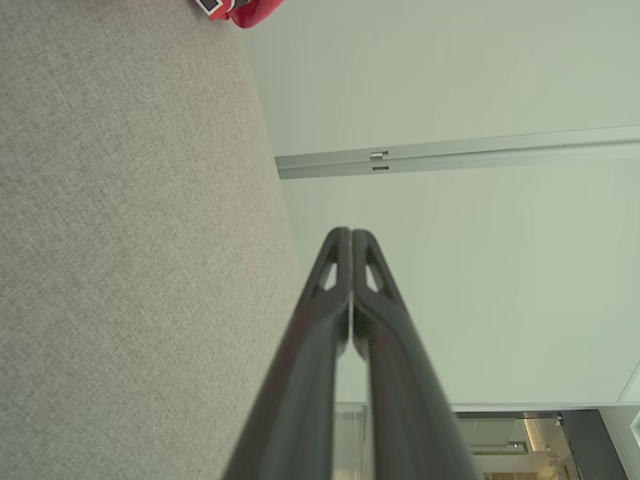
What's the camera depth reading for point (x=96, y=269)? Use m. 0.176 m
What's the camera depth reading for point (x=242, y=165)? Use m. 0.331 m
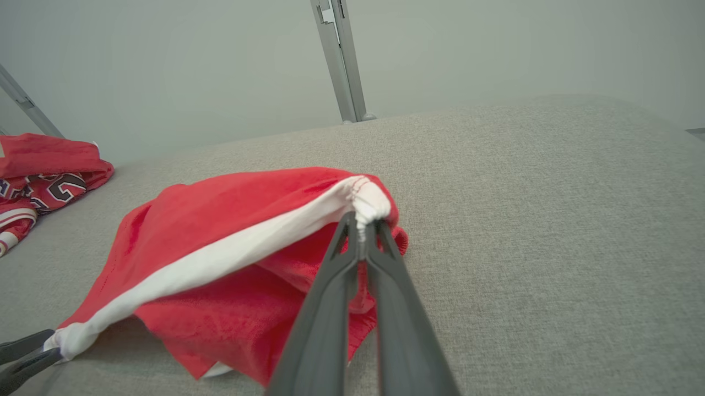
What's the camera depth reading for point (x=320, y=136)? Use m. 0.388 m
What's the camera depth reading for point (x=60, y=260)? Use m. 0.279 m
